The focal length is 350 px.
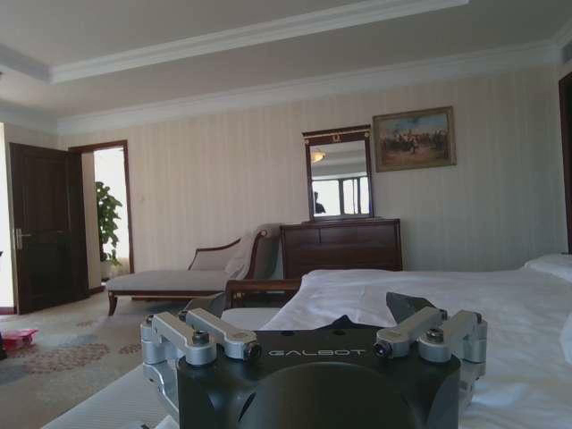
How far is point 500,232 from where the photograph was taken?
11.336 ft

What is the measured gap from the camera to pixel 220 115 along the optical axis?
4.162 m

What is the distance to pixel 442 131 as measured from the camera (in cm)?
357.0

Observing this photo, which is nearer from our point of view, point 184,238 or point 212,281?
point 212,281

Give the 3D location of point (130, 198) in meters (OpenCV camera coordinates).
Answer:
(-1.998, -0.267, 4.465)

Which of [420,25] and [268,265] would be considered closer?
[420,25]

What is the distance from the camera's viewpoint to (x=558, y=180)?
3325 mm

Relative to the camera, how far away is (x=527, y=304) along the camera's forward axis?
104.0 cm

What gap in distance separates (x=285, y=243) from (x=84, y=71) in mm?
2609

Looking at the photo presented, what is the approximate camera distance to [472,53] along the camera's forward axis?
3.481 m

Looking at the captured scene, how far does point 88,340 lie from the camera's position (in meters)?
2.926

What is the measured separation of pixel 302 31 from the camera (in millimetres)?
2909

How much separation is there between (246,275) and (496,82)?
3098 millimetres

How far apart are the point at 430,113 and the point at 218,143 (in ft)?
7.752

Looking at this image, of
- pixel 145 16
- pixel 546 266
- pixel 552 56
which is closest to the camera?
pixel 546 266

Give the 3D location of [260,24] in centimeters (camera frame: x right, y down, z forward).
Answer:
(-22.5, -165.3, 296.0)

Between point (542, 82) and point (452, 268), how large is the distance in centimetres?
197.9

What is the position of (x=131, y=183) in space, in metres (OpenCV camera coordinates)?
(-1.971, -0.460, 4.456)

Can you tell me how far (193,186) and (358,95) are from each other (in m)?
2.175

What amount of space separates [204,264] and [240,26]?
2504mm

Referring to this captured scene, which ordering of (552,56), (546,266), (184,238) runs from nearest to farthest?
(546,266)
(552,56)
(184,238)

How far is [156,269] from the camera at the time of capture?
4372mm

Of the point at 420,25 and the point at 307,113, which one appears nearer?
the point at 420,25
